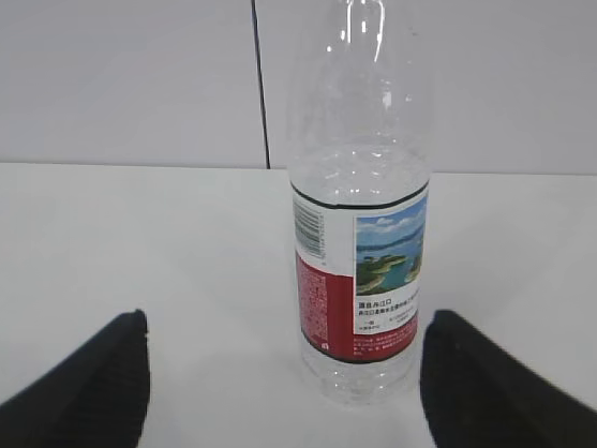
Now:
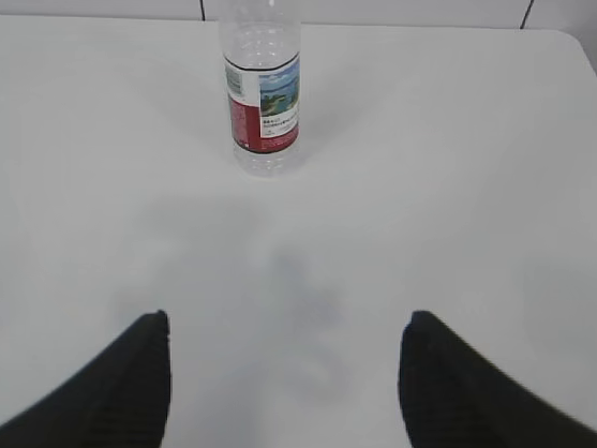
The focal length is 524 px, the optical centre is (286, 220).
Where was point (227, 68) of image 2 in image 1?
[298, 208]
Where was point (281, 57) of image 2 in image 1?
[398, 189]
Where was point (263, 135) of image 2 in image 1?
[357, 329]
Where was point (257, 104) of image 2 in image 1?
[350, 272]
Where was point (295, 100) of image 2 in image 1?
[417, 268]
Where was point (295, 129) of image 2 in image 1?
[413, 321]
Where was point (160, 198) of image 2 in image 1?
[165, 438]
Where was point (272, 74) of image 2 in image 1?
[382, 216]
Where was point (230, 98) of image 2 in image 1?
[301, 261]
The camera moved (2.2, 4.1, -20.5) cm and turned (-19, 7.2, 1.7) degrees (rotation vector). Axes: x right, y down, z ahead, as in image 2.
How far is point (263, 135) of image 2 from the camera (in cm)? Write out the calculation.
Same point in image 1: (357, 329)
Lens distortion: small
Corrected for the turn = (357, 329) rotated by (19, -7.2, -1.7) degrees = (290, 152)
Parallax in x = 290 - 263 = 27 px
Pixels from centre = 290 - 286 = 4 px
Depth = (focal length × move right - pixels from centre × move ahead) / parallax = (524 × 2.2 - 4 × (-20.5)) / 27 = (1152.8 - (-82)) / 27 = 1234.8 / 27 = 45.7 cm
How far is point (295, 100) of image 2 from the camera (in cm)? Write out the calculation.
Same point in image 1: (417, 268)
Lens distortion: small
Corrected for the turn = (417, 268) rotated by (19, -7.2, -1.7) degrees = (349, 89)
Parallax in x = 349 - 295 = 54 px
Pixels from centre = 349 - 286 = 63 px
Depth = (focal length × move right - pixels from centre × move ahead) / parallax = (524 × 2.2 - 63 × (-20.5)) / 54 = (1152.8 - (-1291.5)) / 54 = 2444.3 / 54 = 45.3 cm
